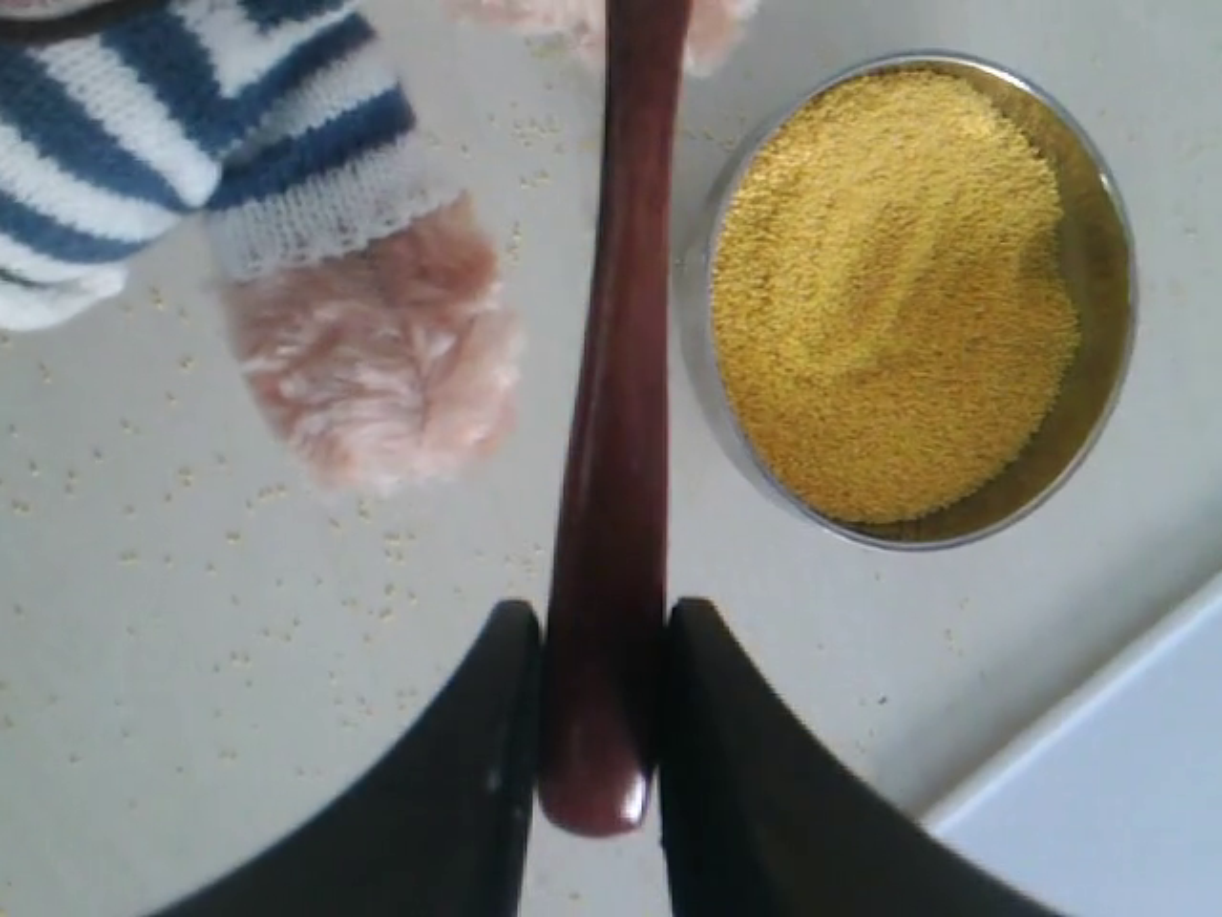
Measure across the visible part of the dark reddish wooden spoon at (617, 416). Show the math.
Physical size ≈ 1.1 cm
Endpoints: (574, 413), (668, 420)
Size in the image = sqrt((668 - 574)^2 + (420 - 413)^2) = 94 px
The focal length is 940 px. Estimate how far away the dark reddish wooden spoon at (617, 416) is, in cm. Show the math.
Depth = focal length * physical size / size in the image = 940 * 1.1 / 94 = 11.0 cm
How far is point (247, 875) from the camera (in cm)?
6.3
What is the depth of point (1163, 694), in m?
0.379
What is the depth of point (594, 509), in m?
0.107
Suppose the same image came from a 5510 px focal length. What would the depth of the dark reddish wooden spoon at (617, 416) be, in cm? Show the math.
Depth = focal length * physical size / size in the image = 5510 * 1.1 / 94 = 64.5 cm
